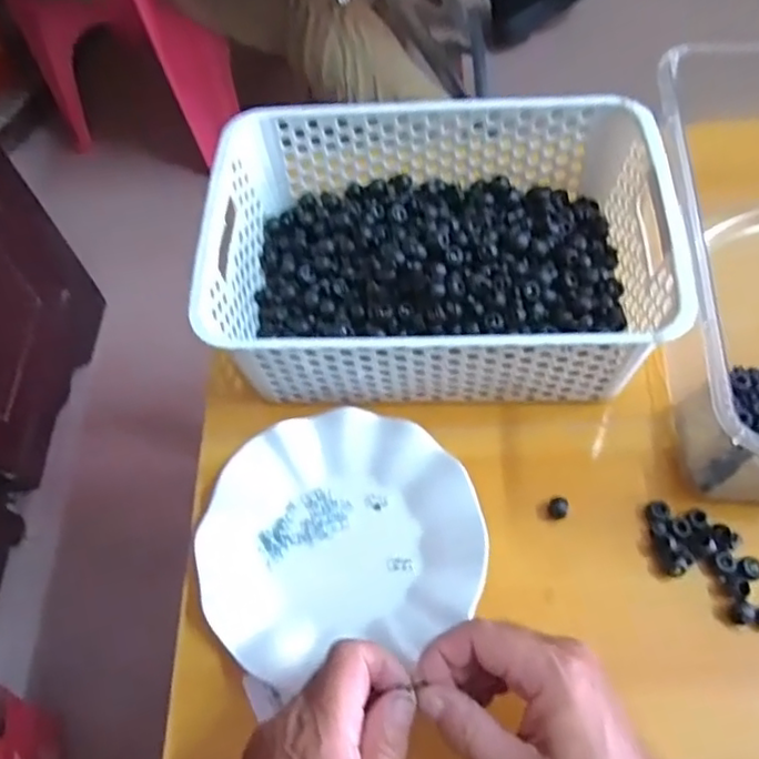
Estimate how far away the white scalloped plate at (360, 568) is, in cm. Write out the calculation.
Opposite edges: (195, 552), (489, 552)
Real span ≈ 19.7 cm
Span in pixels = 489 - 195 = 294 px
Focal length ≈ 690 px
Distance from the camera = focal length × real span / span in pixels = 690 × 19.7 / 294 = 46.2 cm
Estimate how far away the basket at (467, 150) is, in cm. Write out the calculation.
Opposite edges: (196, 254), (691, 254)
Real span ≈ 36.6 cm
Span in pixels = 691 - 196 = 495 px
Distance from the camera = focal length × real span / span in pixels = 690 × 36.6 / 495 = 51.0 cm
